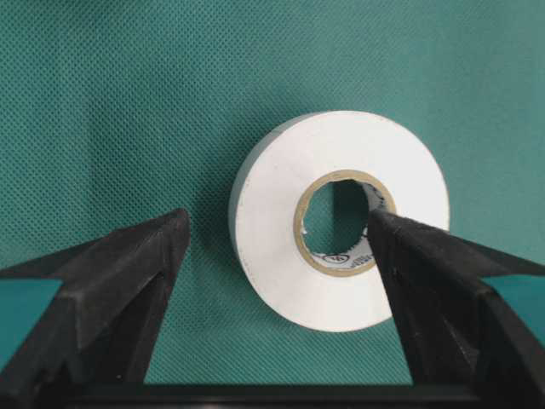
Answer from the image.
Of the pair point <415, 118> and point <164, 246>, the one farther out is point <415, 118>.
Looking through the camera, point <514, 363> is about 3.2 in away.
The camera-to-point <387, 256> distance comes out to 6.0 in.
